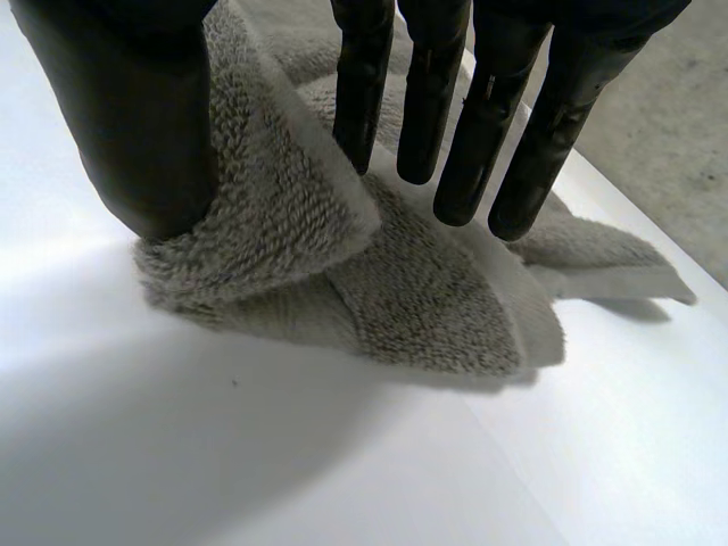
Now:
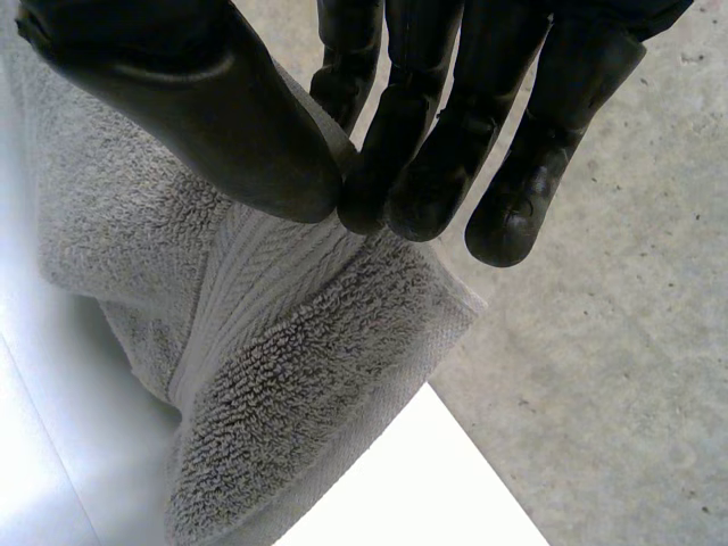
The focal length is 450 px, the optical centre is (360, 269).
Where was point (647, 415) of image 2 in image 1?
out of view
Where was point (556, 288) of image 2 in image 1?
out of view
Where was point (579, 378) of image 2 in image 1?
out of view
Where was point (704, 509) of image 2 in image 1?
out of view
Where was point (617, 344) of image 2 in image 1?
out of view
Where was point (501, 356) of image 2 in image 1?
out of view
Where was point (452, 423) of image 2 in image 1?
out of view
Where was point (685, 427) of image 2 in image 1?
out of view
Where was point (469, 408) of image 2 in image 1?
out of view
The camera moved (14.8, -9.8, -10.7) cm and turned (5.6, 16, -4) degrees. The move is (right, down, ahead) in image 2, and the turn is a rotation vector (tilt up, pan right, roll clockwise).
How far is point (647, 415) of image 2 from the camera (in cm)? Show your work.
Same point in image 1: out of view, so can't triangulate
Depth by eye ≈ 60.2 cm
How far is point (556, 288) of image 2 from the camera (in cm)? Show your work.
Same point in image 1: out of view, so can't triangulate
Depth by eye ≈ 65.0 cm
